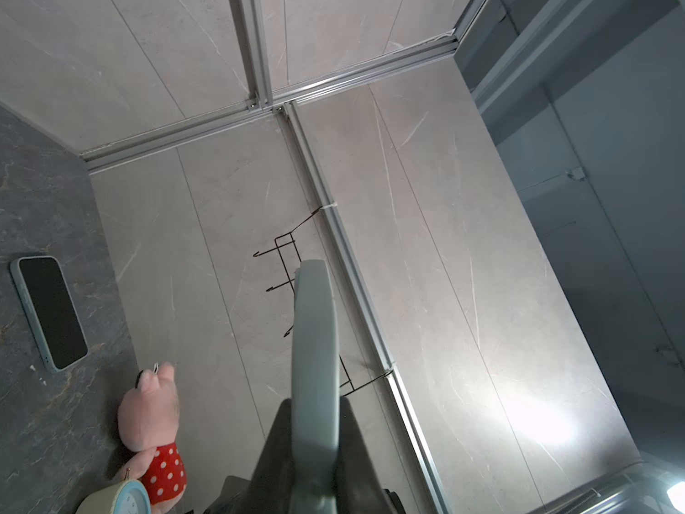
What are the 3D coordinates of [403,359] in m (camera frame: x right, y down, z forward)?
(0.133, 0.212, 0.709)

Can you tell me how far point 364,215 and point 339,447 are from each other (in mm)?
683

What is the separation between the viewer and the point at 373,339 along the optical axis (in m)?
0.68

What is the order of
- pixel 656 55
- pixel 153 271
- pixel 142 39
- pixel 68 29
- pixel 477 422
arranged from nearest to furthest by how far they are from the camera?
pixel 68 29, pixel 142 39, pixel 153 271, pixel 477 422, pixel 656 55

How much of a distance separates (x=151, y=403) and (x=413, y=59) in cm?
90.4

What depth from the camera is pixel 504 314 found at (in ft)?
2.48

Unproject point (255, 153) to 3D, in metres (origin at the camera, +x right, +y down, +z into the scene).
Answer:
(-0.214, -0.236, 0.722)

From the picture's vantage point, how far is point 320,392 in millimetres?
71

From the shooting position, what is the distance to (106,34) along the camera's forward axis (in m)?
0.43

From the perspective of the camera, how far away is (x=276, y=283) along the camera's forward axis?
2.270ft

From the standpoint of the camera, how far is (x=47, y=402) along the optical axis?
359 millimetres

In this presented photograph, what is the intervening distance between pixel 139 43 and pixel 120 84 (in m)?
0.10

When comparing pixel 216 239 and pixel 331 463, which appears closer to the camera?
pixel 331 463

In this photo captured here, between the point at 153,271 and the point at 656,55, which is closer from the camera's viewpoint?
the point at 153,271

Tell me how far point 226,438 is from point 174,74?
690mm

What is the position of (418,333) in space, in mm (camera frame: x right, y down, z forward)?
(170, 161, 722)

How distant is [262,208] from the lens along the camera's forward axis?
0.71 meters

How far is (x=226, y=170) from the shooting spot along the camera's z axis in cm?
70.7

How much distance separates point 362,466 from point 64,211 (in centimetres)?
66.1

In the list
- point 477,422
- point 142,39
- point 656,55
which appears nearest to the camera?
point 142,39

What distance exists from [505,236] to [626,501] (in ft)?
1.82

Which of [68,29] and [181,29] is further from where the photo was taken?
[181,29]

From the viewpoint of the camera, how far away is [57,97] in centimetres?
48.1
